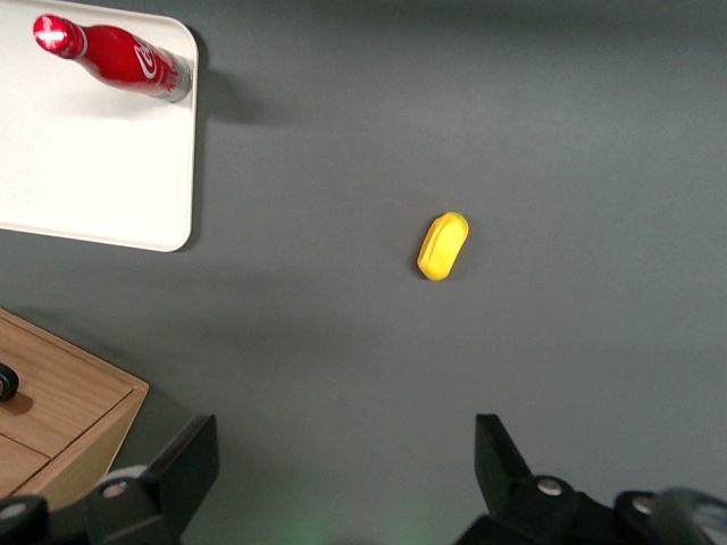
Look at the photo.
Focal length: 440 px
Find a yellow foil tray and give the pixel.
yellow foil tray not visible
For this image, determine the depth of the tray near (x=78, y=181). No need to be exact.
53 cm
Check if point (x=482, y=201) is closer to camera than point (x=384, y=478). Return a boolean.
true
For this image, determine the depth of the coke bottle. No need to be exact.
38 cm
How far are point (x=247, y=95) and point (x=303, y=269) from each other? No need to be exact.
21 cm
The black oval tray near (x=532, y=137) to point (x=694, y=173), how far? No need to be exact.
not found
